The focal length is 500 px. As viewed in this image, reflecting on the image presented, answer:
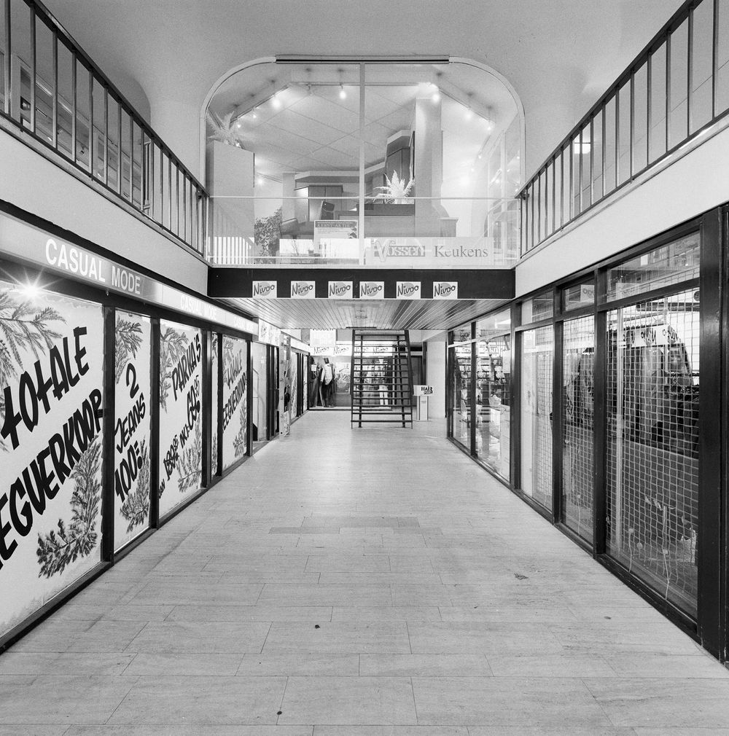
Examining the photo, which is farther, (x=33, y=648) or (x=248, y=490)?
(x=248, y=490)

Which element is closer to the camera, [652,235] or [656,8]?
[652,235]

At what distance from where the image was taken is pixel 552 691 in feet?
8.07

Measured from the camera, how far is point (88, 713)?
2.29m

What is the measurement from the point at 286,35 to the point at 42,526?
6.21m

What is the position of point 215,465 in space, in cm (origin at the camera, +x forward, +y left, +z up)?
(692, 207, -135)

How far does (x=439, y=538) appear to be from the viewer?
465 centimetres

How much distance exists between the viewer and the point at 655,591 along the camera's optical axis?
3.35 meters

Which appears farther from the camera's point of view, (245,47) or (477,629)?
(245,47)

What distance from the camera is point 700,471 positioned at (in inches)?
110

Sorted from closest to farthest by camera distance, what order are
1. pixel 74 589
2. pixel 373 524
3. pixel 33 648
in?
pixel 33 648, pixel 74 589, pixel 373 524

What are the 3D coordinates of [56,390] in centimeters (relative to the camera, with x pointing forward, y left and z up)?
(323, 200, -14)

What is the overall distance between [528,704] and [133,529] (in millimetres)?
3512

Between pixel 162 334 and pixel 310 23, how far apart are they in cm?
426

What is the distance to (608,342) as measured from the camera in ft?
13.4

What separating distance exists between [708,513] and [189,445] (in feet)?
16.6

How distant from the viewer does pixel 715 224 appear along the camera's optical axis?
2674 millimetres

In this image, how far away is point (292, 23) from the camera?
610 centimetres

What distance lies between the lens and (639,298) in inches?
137

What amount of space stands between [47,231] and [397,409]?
45.5 ft

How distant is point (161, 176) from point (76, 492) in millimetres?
2874

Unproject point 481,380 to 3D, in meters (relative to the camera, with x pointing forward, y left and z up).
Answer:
(8.22, -1.93, -0.20)

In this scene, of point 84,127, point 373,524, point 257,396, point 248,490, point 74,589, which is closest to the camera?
point 74,589
